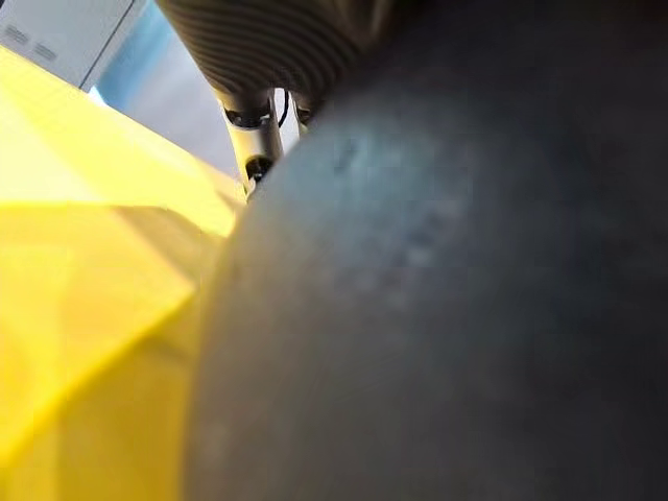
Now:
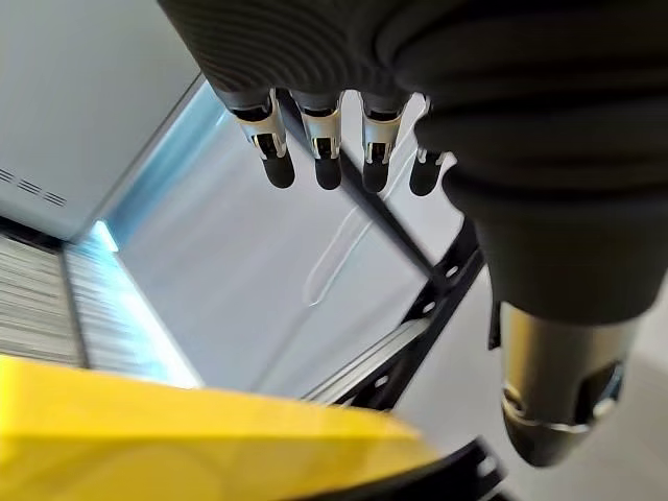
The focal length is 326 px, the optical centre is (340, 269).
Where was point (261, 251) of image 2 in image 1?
hidden
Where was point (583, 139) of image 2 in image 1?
on the gripper
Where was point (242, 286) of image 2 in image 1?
hidden
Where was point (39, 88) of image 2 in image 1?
out of view
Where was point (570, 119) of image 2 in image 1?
on the gripper
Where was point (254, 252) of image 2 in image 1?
hidden
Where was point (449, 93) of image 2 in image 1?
on the gripper
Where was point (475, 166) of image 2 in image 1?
on the gripper
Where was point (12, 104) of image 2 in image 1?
out of view
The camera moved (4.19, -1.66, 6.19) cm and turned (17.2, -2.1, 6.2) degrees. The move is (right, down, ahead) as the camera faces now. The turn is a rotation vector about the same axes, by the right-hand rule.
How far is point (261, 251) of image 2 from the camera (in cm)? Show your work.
Match in image 1: hidden, so can't triangulate
Estimated depth ≈ 107.5 cm
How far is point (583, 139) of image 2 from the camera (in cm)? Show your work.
Match in image 1: it moves with the camera, so can't triangulate
Estimated depth ≈ 5.2 cm
